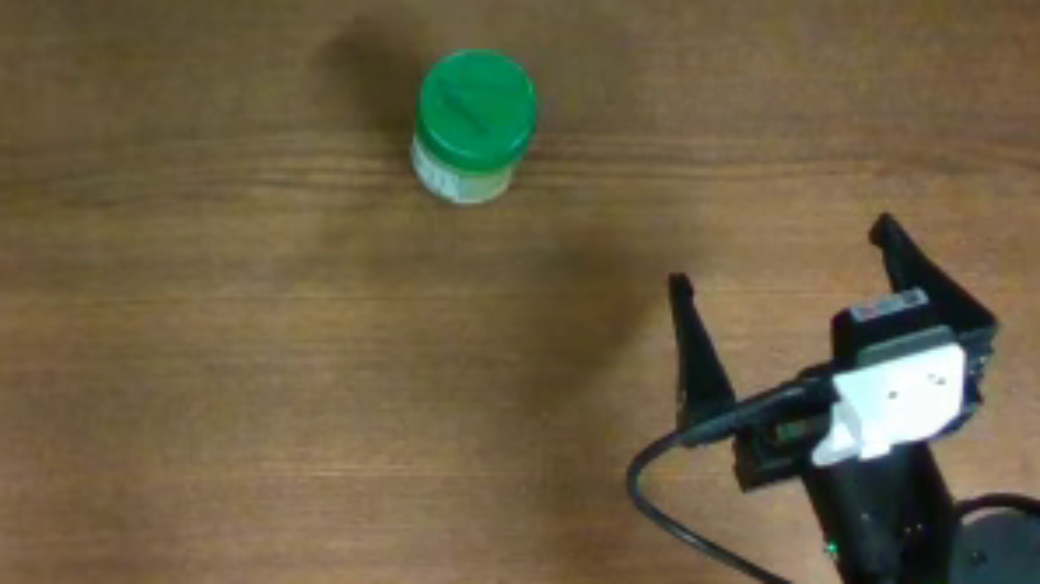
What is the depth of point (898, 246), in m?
0.744
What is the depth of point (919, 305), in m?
0.759
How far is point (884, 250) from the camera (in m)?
0.761
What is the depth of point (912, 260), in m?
0.736
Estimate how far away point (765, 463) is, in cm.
70.7
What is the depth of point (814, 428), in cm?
69.5
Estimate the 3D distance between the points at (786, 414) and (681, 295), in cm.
7.8
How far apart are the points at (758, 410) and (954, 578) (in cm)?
12.0
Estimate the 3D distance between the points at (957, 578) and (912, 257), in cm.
18.2
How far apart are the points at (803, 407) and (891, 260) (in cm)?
10.6
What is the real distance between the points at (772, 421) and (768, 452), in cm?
1.4
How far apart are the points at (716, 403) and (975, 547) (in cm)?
12.9
